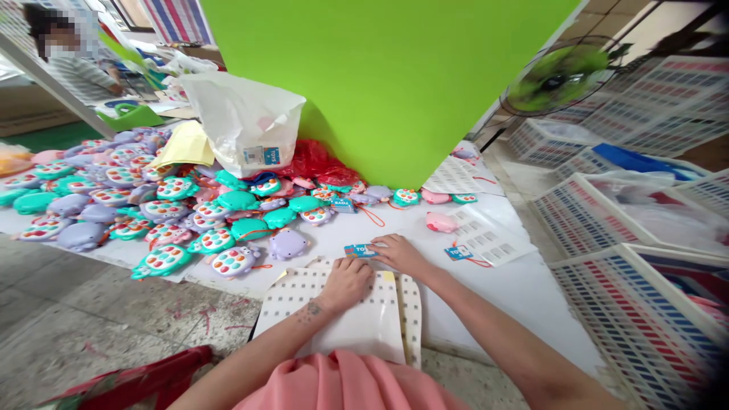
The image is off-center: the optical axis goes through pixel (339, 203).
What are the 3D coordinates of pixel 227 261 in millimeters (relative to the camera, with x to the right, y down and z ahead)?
(-237, 163, 377)

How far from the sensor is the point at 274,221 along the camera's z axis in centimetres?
45.3

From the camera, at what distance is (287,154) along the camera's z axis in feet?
1.646

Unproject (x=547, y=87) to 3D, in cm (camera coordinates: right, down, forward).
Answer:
(125.7, -93.3, 106.2)

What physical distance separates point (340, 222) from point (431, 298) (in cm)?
30.0

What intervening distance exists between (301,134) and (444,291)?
1.887ft

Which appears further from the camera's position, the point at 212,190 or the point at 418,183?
the point at 418,183

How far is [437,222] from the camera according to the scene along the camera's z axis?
482 mm

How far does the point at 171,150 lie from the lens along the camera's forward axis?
1.531 feet

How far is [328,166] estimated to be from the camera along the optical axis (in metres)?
0.553

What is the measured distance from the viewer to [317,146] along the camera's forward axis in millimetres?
496

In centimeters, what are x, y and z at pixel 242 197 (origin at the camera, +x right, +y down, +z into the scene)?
(-24.7, -2.3, 45.6)

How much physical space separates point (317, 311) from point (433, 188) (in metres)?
0.544

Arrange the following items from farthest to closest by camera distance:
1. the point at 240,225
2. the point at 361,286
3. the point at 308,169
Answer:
the point at 308,169 > the point at 240,225 > the point at 361,286

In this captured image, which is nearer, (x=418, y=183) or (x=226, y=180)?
(x=226, y=180)

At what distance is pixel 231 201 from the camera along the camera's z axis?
431mm

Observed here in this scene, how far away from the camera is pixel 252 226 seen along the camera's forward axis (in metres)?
0.442

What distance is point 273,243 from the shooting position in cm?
41.4

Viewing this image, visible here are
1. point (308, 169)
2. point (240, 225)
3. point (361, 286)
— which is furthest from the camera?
point (308, 169)

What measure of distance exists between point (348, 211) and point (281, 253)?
0.741 feet

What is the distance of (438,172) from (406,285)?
1.731 ft

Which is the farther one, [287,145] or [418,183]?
[418,183]

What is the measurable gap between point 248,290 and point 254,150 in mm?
415
